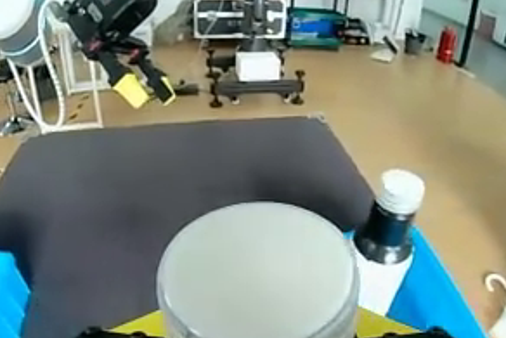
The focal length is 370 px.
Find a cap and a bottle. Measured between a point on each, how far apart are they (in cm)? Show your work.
Cap: at (402, 188), depth ≈ 28.7 cm
Bottle: at (383, 243), depth ≈ 30.7 cm
Gap in the image plane ≈ 5.0 cm
Depth gap = 30.7 − 28.7 = 2.0 cm
Total distance = √(gap in the image plane² + depth gap²) = √(5.0² + 2.0²) = 5.4 cm
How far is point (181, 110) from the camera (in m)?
2.49
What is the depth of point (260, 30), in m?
2.47
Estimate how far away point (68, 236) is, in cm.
46.6
